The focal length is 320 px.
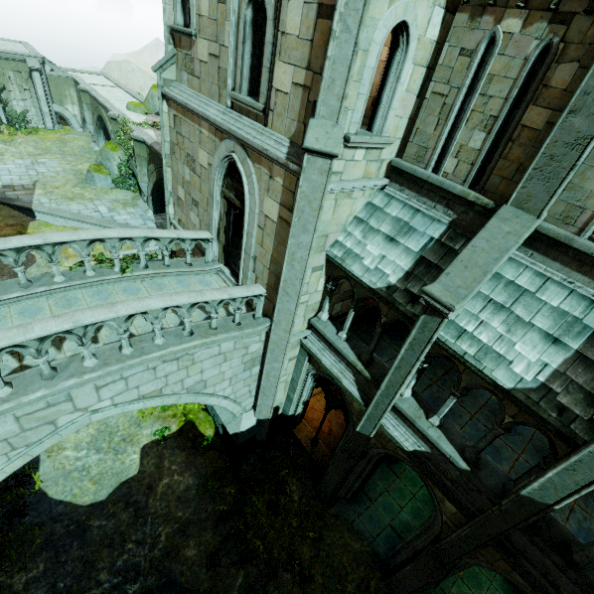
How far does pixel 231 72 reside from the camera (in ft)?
25.8

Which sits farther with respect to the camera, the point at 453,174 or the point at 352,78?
the point at 453,174

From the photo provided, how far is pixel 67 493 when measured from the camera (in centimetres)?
1034

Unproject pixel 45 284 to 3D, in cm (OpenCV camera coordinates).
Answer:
(-619, -30, 788)

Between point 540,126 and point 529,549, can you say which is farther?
point 529,549

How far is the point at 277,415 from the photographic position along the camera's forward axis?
12867 millimetres

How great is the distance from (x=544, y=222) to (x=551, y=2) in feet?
11.1

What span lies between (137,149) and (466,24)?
2073 cm

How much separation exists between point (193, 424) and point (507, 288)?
11549mm

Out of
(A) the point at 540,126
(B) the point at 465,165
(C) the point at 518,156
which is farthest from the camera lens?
(B) the point at 465,165

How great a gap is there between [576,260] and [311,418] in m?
10.6

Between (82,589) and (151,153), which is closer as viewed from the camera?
(82,589)

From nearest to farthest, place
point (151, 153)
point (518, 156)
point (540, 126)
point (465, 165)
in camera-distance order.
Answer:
point (540, 126) → point (518, 156) → point (465, 165) → point (151, 153)

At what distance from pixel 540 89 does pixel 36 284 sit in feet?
36.9

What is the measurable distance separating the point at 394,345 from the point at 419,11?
8616mm

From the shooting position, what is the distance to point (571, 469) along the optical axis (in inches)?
200

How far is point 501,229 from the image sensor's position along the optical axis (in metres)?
5.90

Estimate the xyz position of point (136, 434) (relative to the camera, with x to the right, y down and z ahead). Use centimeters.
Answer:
(-612, 527, 1212)

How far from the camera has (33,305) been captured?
769cm

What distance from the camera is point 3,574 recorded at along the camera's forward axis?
8.35 m

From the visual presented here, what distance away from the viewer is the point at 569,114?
16.5ft

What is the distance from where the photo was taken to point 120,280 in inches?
351

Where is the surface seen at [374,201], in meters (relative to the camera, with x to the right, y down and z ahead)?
(1.98, -2.42, 8.08)
